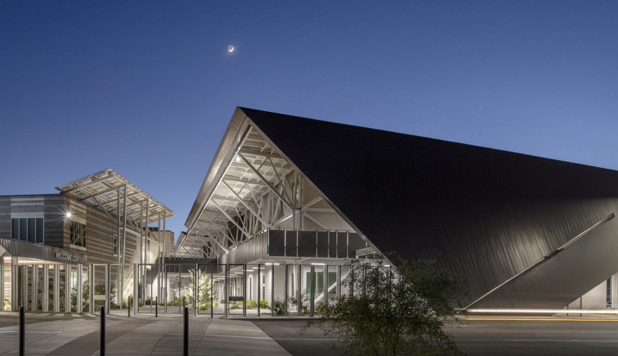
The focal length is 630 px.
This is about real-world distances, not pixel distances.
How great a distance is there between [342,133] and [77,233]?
95.0ft

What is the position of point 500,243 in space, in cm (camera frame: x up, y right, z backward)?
(-347, 1006, -3400)

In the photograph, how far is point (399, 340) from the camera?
11279 millimetres

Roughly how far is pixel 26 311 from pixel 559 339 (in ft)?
82.0

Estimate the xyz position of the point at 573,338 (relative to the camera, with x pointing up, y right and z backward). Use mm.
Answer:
(-5538, 9097, -22434)

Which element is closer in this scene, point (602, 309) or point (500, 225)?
point (500, 225)

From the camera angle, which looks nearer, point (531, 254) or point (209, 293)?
point (531, 254)

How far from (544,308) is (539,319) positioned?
1.43 m

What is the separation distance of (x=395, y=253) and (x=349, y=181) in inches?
248

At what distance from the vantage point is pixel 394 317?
1143 centimetres

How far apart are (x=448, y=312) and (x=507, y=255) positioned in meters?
23.3

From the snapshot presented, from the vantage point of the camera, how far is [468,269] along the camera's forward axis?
3258 cm

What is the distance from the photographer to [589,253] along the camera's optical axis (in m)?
36.7

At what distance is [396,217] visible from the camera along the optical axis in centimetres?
3231

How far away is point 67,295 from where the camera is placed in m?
31.3

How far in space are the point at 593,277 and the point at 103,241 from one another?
43.8m

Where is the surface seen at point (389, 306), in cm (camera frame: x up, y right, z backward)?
(-233, 144, -1154)

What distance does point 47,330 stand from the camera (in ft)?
62.2

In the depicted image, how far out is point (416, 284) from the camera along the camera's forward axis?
11865 mm

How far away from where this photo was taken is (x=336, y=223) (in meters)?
41.9

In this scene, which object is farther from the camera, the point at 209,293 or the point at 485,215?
the point at 209,293
